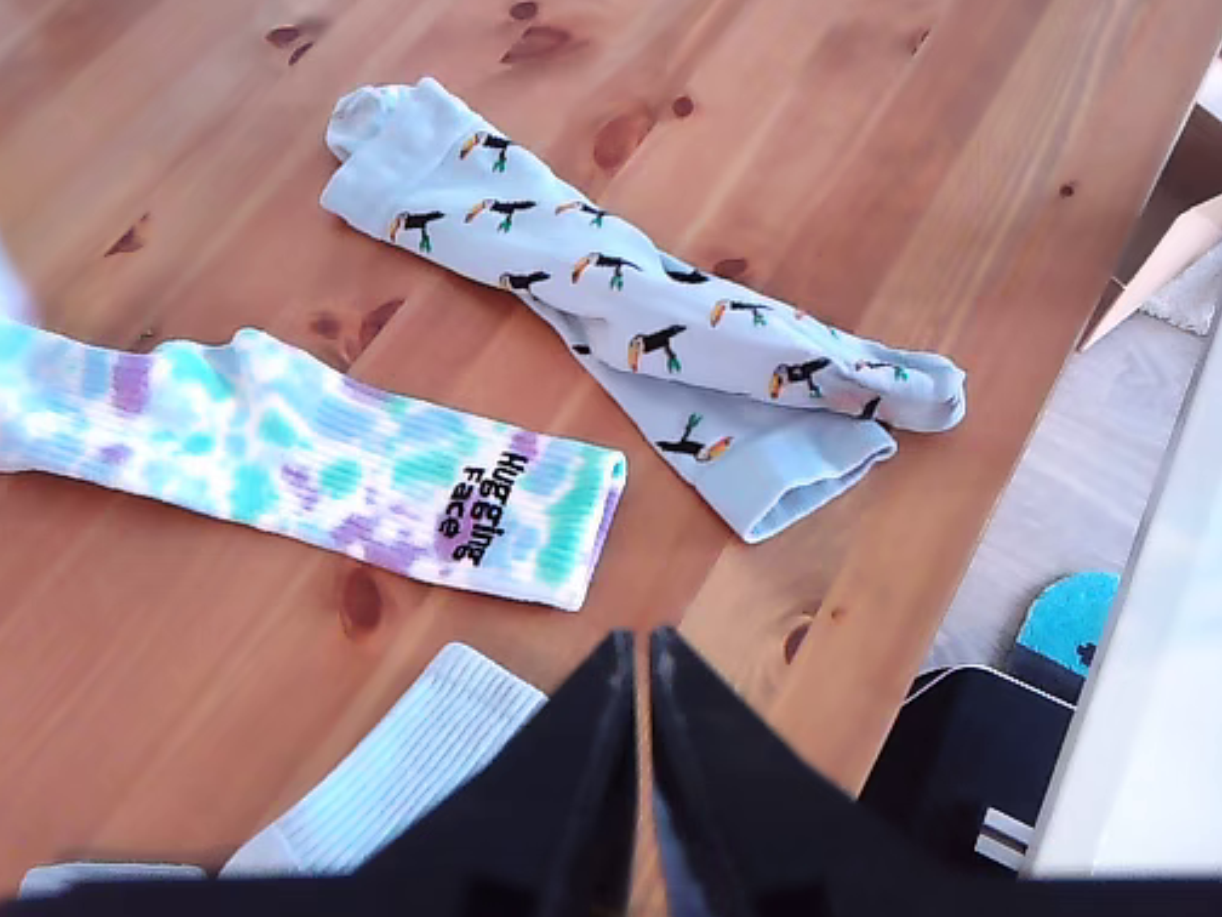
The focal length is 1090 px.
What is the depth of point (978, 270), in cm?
50.4
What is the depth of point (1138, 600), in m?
0.42
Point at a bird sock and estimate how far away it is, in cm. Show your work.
Pixel: (774, 401)
Endpoints: (335, 172), (872, 464)
Apparent size = √((872 − 335)² + (464 − 172)²) = 611 px
Physical size ≈ 28.0 cm
Depth = focal length × physical size / apparent size = 1090 × 28.0 / 611 = 50.0 cm
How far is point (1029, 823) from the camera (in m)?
0.95
